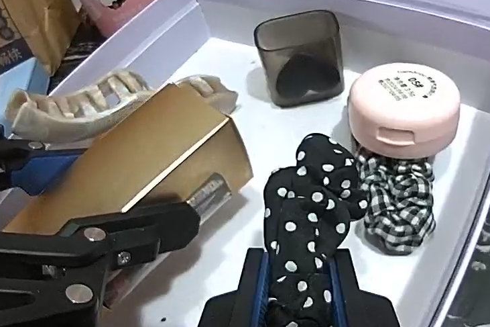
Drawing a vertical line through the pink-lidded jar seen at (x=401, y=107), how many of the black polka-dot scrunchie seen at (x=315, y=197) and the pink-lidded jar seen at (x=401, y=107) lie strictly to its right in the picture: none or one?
none
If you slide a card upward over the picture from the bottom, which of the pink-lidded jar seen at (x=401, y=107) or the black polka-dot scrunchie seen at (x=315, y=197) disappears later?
the pink-lidded jar
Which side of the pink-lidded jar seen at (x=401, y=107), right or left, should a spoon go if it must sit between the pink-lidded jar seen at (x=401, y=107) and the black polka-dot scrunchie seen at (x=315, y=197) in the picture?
left
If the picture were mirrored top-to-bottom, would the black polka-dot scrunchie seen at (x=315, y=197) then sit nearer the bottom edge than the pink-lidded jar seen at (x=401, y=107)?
no
